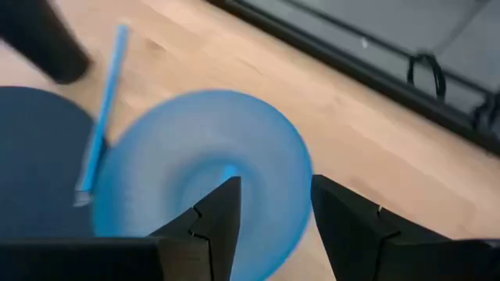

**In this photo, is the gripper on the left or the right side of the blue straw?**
right

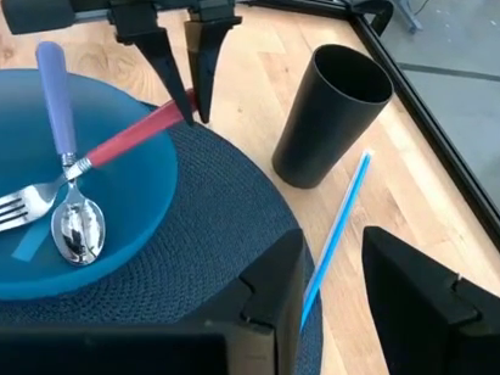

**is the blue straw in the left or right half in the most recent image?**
right

